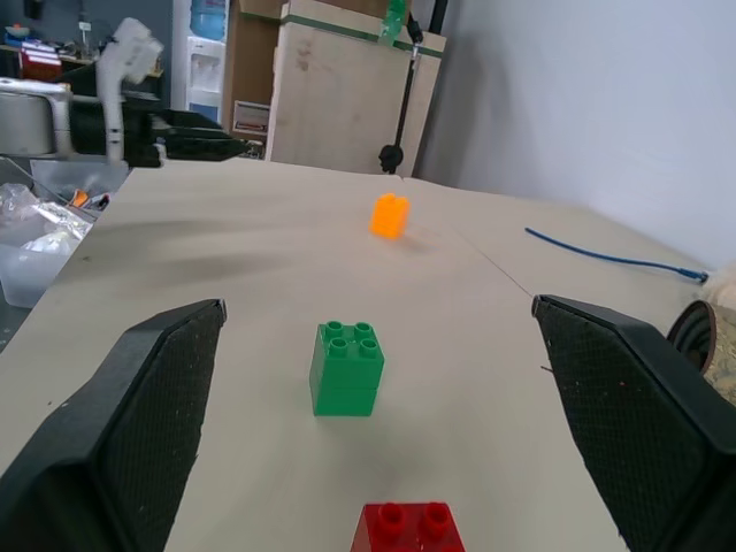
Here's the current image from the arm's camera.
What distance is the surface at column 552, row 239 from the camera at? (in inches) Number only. 25.9
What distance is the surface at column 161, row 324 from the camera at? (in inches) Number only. 3.1
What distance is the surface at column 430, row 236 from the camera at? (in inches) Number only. 22.1
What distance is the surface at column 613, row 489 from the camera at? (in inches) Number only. 2.9
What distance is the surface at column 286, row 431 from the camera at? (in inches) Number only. 9.2
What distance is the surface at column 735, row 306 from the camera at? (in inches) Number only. 18.2
